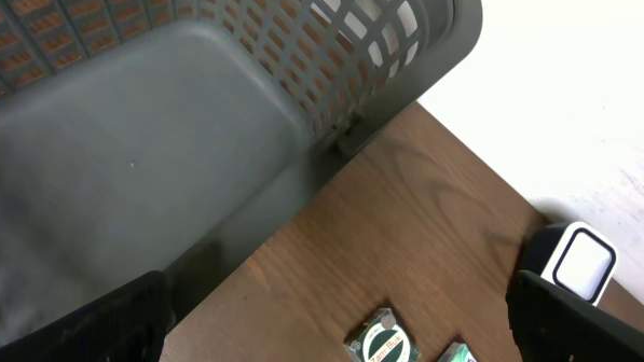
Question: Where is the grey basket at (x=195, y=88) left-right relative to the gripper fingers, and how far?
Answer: Something like 157mm to the left.

